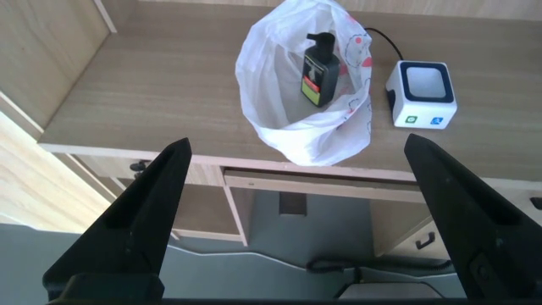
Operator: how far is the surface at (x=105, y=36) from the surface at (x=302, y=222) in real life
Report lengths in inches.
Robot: 34.1 inches
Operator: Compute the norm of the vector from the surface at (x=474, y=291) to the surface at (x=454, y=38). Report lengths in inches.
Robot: 28.2 inches
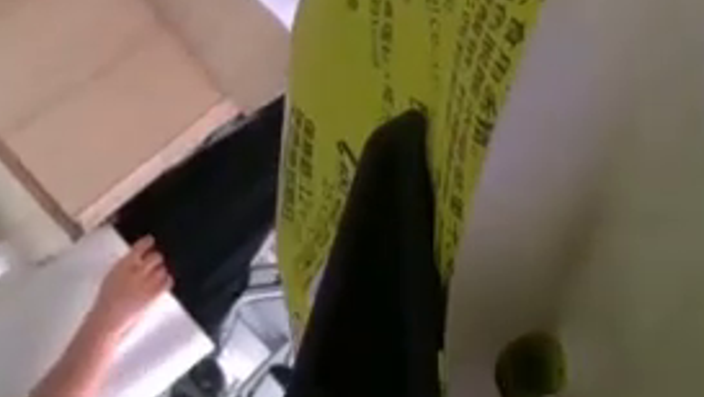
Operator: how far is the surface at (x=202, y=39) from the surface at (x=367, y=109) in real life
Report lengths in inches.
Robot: 34.9 inches
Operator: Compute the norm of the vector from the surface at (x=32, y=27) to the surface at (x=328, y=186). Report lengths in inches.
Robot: 36.2 inches
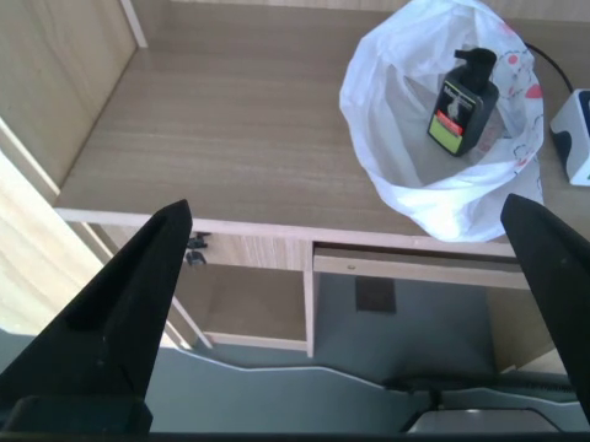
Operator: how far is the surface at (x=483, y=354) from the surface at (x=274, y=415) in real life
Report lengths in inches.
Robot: 21.9 inches
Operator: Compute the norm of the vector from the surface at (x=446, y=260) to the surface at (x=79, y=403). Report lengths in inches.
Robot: 20.6 inches
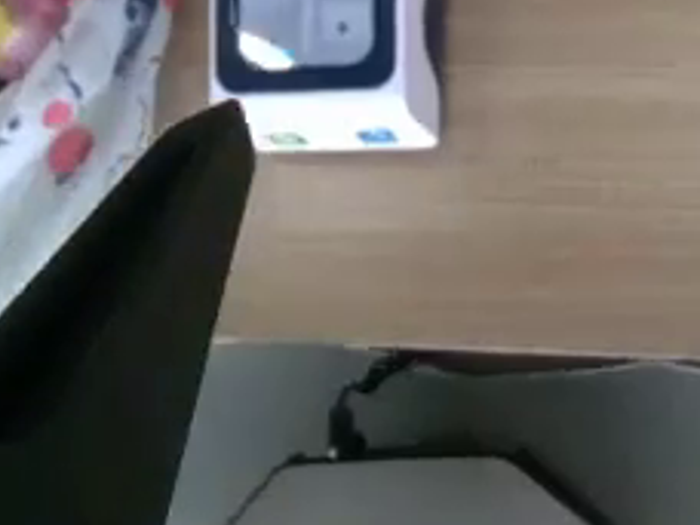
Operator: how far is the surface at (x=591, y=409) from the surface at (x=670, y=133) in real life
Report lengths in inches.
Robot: 30.8 inches
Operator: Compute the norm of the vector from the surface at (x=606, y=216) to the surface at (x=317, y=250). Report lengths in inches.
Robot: 5.3 inches
